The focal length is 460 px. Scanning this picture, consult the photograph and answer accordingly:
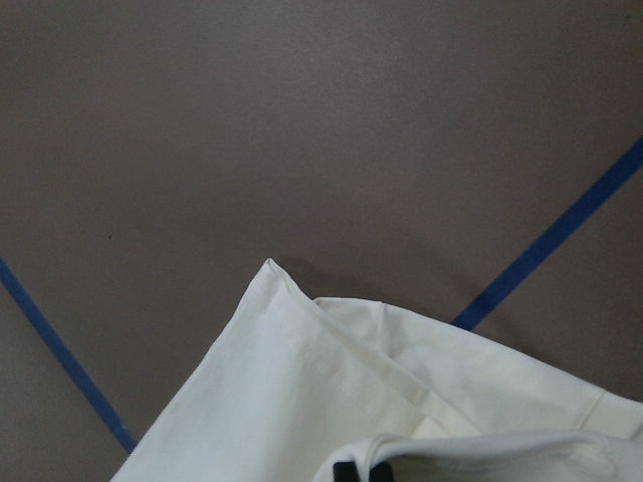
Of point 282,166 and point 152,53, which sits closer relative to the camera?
point 282,166

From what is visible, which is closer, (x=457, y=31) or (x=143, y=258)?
(x=457, y=31)

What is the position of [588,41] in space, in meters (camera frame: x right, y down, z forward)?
(0.139, -0.104, 0.242)

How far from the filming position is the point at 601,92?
0.782 feet

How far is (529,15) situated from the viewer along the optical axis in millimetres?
251

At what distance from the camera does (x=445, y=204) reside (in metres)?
0.25

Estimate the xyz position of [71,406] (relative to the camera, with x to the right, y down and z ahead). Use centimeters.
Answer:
(-15.8, 10.5, 29.2)

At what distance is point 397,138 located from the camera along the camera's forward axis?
0.858 feet

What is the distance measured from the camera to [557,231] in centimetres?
23.6

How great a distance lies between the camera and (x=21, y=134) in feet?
1.06

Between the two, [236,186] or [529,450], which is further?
[236,186]

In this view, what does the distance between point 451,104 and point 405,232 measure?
75 millimetres

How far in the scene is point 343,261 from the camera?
261mm

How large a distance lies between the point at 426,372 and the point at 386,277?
5.3 centimetres

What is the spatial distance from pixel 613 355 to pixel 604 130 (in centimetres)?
11.3

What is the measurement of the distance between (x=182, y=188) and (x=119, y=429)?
15.2 centimetres

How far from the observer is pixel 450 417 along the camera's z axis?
9.15 inches

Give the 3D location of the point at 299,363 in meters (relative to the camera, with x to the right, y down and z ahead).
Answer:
(-0.013, 0.068, 0.255)

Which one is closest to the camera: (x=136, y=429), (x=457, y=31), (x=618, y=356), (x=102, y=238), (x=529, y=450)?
(x=529, y=450)

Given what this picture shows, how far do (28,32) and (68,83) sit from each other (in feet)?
0.19

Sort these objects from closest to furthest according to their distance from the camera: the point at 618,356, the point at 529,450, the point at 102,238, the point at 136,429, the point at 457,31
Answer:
the point at 529,450 → the point at 618,356 → the point at 457,31 → the point at 136,429 → the point at 102,238

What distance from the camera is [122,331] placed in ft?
0.95

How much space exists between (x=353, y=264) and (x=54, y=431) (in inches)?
8.58
